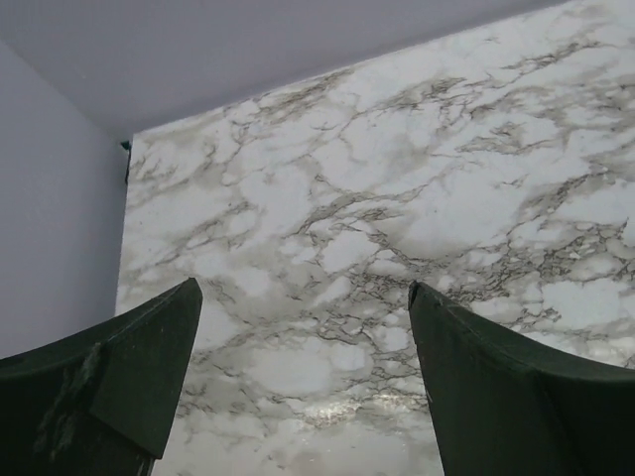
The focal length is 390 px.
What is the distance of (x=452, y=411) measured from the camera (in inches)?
4.02

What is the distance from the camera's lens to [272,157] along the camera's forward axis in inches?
18.24

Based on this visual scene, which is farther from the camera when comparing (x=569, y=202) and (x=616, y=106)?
(x=616, y=106)

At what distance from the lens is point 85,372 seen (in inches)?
3.04

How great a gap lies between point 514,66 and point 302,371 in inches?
15.80

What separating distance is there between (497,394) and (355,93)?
1.478 ft

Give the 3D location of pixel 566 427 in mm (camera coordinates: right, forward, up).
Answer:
(36, 56, -27)

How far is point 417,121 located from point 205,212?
26.3 centimetres

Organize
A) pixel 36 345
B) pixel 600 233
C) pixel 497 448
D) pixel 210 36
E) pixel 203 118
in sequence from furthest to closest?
1. pixel 203 118
2. pixel 210 36
3. pixel 36 345
4. pixel 600 233
5. pixel 497 448

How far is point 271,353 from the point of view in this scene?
14.36 inches

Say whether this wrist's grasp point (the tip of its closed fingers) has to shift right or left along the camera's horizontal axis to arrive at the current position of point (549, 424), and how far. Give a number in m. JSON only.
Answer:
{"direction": "right", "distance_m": 0.042}

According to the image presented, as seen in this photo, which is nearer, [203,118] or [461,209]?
[461,209]

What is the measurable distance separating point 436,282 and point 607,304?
5.36 inches

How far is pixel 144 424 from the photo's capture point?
103mm

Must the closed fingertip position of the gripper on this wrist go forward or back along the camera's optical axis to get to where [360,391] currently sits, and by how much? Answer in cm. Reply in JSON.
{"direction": "forward", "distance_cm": 18.3}

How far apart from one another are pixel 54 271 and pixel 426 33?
1.675 feet

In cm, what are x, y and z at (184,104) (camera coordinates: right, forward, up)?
(-18.6, 52.7, 18.9)

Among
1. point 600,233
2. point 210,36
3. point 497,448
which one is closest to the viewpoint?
point 497,448

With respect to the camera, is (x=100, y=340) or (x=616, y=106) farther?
(x=616, y=106)

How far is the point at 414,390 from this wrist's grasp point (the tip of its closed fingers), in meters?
0.219

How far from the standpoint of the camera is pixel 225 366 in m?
0.370

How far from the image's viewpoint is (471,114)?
0.420 metres

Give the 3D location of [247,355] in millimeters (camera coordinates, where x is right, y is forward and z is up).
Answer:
(-69, 369, -107)

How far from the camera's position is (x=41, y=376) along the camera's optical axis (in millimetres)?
65

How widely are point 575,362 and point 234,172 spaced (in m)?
0.434

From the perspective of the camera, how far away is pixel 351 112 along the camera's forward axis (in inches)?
18.19

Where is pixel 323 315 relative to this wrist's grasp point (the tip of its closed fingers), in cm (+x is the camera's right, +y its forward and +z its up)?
(1.0, 21.8, -5.0)
